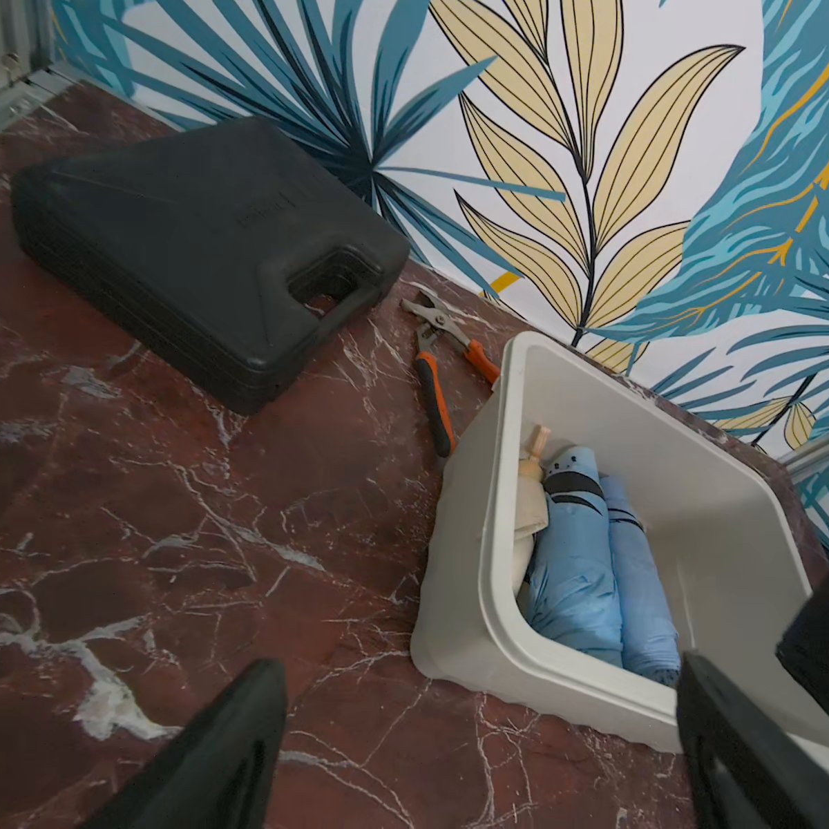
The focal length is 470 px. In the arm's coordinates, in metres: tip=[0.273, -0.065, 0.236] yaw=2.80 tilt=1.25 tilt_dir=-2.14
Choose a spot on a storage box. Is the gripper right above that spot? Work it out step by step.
Storage box: pixel (709, 510)
Going straight down, the gripper lands at: (227, 775)
Error right in the picture ≈ 0.346 m
Error up in the picture ≈ 0.196 m
Picture right, in the arm's axes = (cos(yaw), sin(yaw)) = (cos(2.80), sin(2.80)) = (-0.942, 0.335)
Picture up, in the arm's axes = (-sin(yaw), cos(yaw)) = (-0.335, -0.942)
Move = error right × picture right + error up × picture up = 0.346 × (-0.942, 0.335) + 0.196 × (-0.335, -0.942) = (-0.392, -0.069) m
New position = tip + move = (0.273, -0.065) + (-0.392, -0.069) = (-0.119, -0.134) m
Length of the move = √((-0.392)² + (-0.069)²) = 0.398 m
Lined up (within 0.02 m)? 0.398 ≥ 0.02, so no
